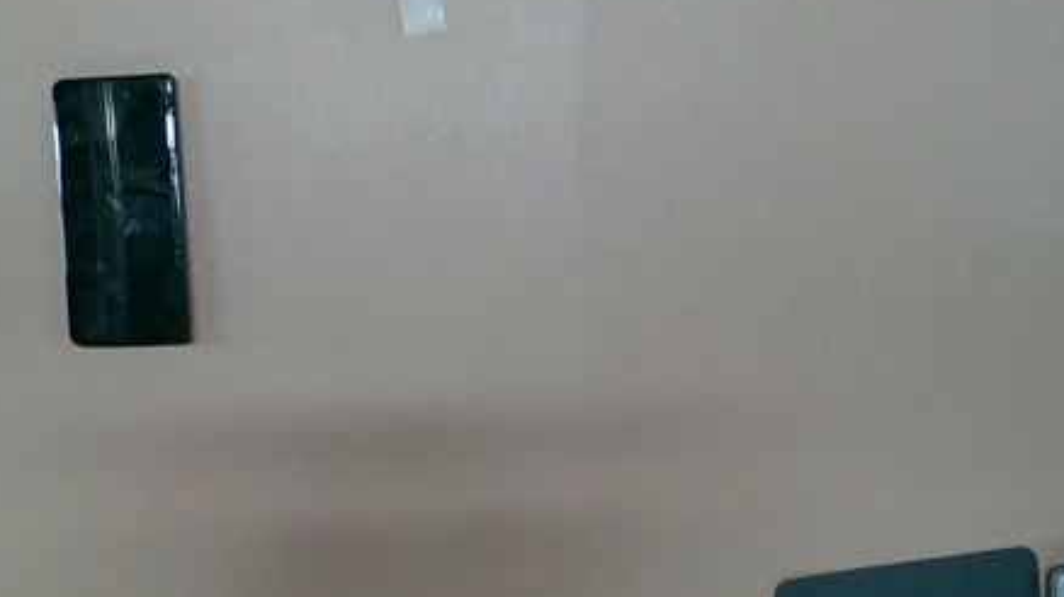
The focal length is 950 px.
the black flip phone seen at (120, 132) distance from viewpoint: 544 millimetres
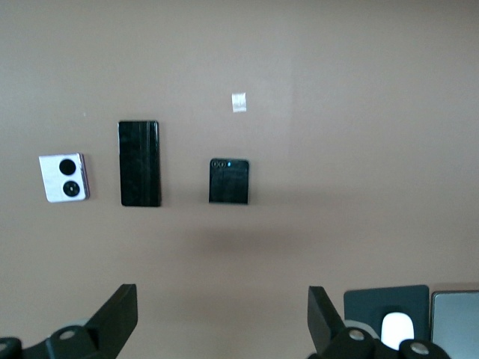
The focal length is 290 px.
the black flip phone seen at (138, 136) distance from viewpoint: 516 millimetres
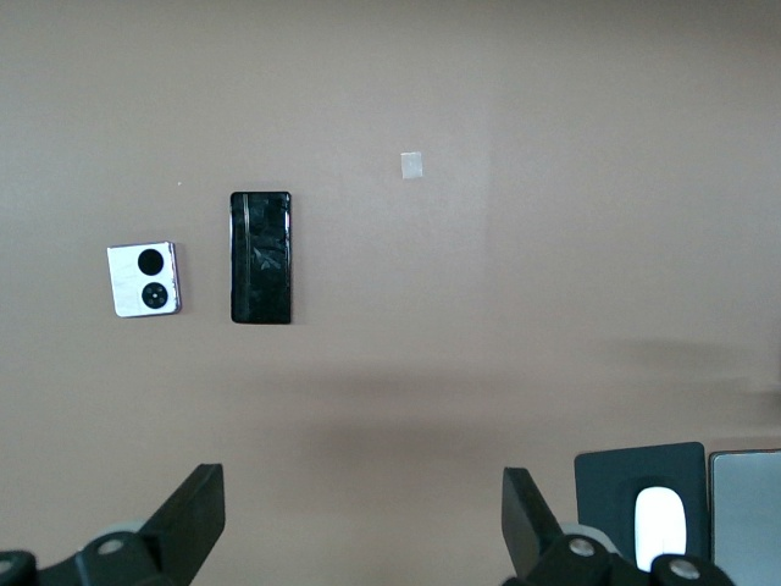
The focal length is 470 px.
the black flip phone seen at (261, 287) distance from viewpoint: 566 millimetres
